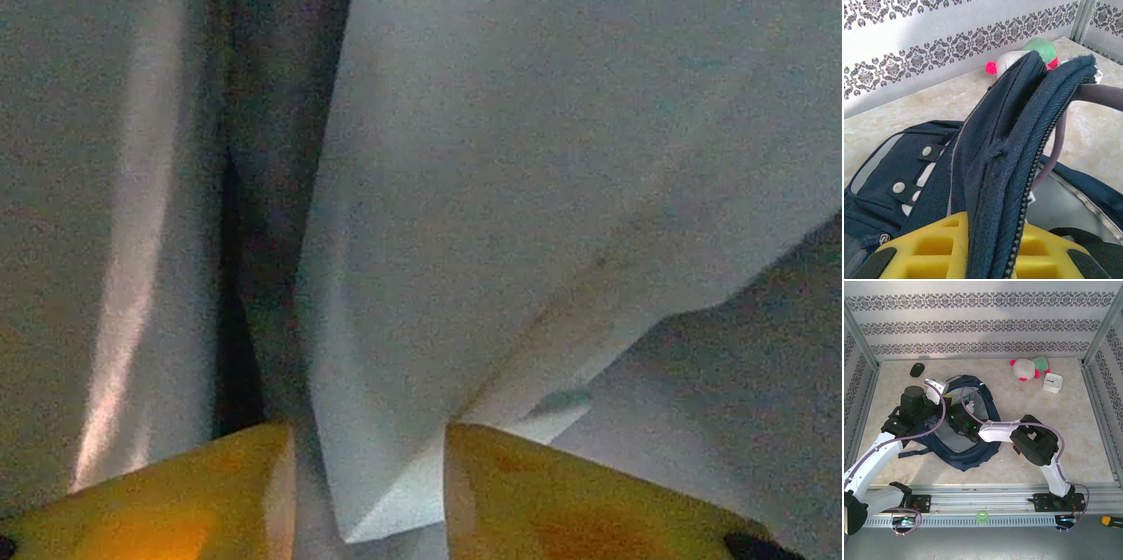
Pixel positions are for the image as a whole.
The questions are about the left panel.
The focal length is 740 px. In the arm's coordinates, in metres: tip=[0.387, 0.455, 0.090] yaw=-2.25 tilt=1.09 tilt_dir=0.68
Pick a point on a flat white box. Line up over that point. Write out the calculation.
Flat white box: at (607, 101)
Where the gripper would land: (517, 410)
Gap right in the picture ≈ 0.029 m
Gap up in the picture ≈ 0.049 m
Picture right, in the arm's axes = (cos(yaw), sin(yaw)) = (cos(-2.25), sin(-2.25)) = (-0.628, -0.778)
Picture up, in the arm's axes = (-sin(yaw), cos(yaw)) = (0.778, -0.628)
Move = gap right × picture right + gap up × picture up = 0.029 × (-0.628, -0.778) + 0.049 × (0.778, -0.628) = (0.020, -0.053) m
New position = tip + move = (0.387, 0.455) + (0.020, -0.053) = (0.407, 0.402) m
Length of the move = √(0.020² + (-0.053)²) = 0.057 m
Lined up before moving (within 0.02 m)? 0.057 ≥ 0.02, so no
